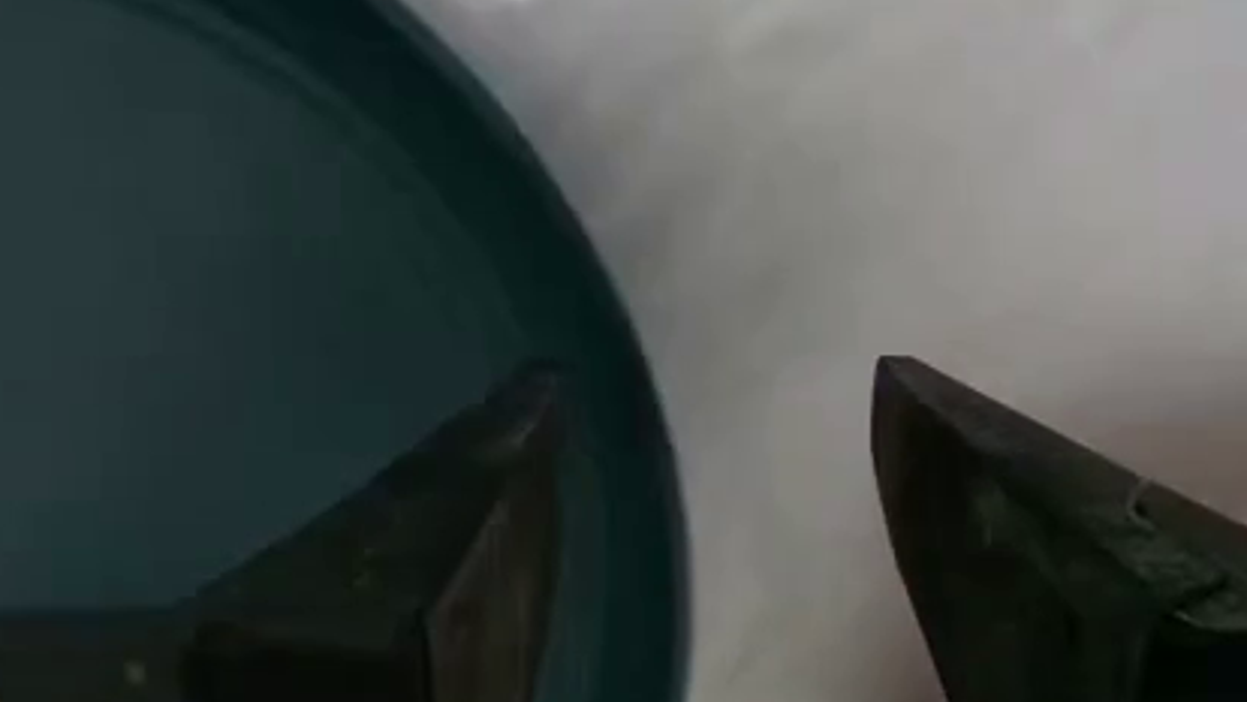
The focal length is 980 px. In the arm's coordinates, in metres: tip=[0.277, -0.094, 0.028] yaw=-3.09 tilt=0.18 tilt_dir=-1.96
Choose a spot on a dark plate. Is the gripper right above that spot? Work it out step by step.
Dark plate: pixel (125, 236)
Where the gripper would land: (683, 308)
Offset right in the image ≈ -0.081 m
Offset up in the image ≈ 0.012 m
Image right, in the arm's axes = (cos(yaw), sin(yaw)) = (cos(-3.09), sin(-3.09)) = (-0.999, -0.052)
Image up, in the arm's axes = (-sin(yaw), cos(yaw)) = (0.052, -0.999)
Move = offset right × image right + offset up × image up = -0.081 × (-0.999, -0.052) + 0.012 × (0.052, -0.999) = (0.082, -0.008) m
Target = tip + move = (0.277, -0.094) + (0.082, -0.008) = (0.359, -0.102) m
Distance to move = √(0.082² + (-0.008)²) = 0.082 m
Lined up (within 0.02 m)? 0.082 ≥ 0.02, so no
